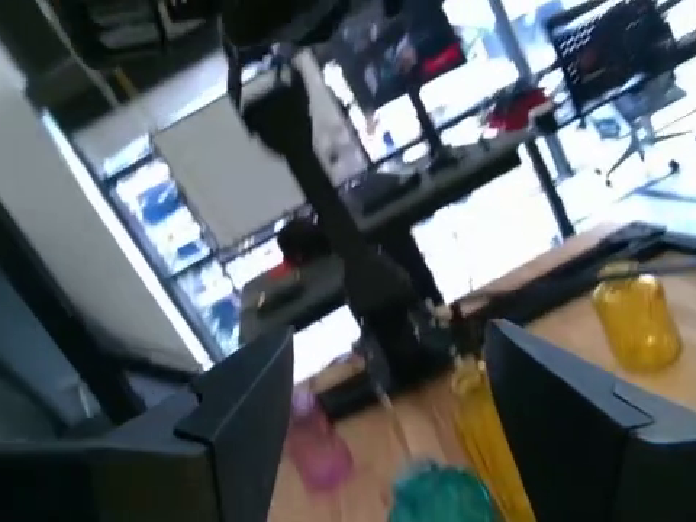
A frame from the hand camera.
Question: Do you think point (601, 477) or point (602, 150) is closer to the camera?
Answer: Point (601, 477)

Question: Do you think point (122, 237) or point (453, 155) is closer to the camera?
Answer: Point (453, 155)

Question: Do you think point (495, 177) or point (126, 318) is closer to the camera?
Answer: Point (495, 177)

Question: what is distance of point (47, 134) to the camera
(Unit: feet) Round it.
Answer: 10 feet

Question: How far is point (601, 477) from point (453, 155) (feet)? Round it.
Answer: 4 feet

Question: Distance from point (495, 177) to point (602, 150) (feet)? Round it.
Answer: 9 feet

